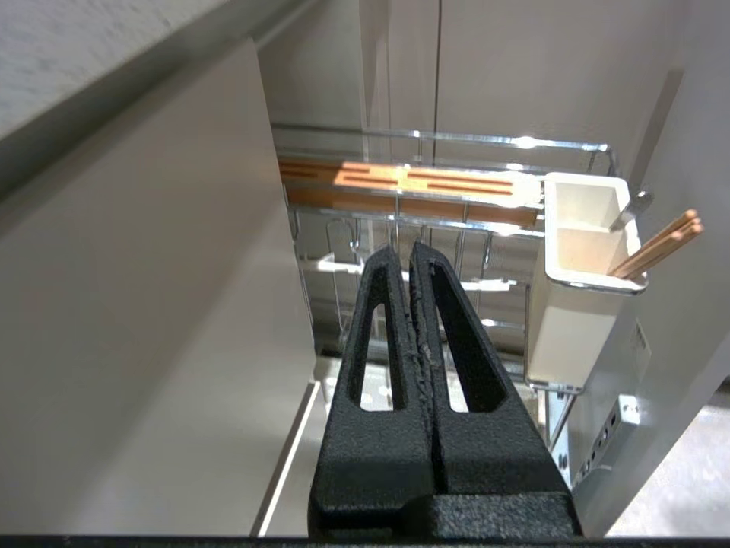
(1) Which is at a greater distance from the camera, the spot at pixel column 563, row 380 or the spot at pixel column 552, row 166?
A) the spot at pixel column 552, row 166
B) the spot at pixel column 563, row 380
Solution: A
(2) Depth difference? the spot at pixel column 729, row 197 vs. the spot at pixel column 146, row 109.
A) 18.2 cm
B) 9.4 cm
Solution: A
(3) How distant is the spot at pixel column 563, row 380 from the spot at pixel column 356, row 143?
A) 280.5 cm
B) 144.4 cm
C) 38.2 cm
D) 74.3 cm
Solution: C
(4) Estimate the camera's range to the spot at pixel column 356, row 143.
A) 141.0 cm
B) 304.3 cm
C) 65.3 cm
Solution: C
(5) Camera distance of the spot at pixel column 225, row 73?
A) 27.3 cm
B) 15.7 cm
Solution: A
(6) What's the camera's distance to the spot at pixel column 41, row 332?
A) 9.3 cm
B) 32.4 cm
C) 5.0 cm
D) 17.4 cm
Solution: D
(7) Next, the distance between the spot at pixel column 729, row 197 and the spot at pixel column 146, row 109.
A) 42.8 cm
B) 21.0 cm
C) 177.7 cm
D) 87.2 cm
Solution: A
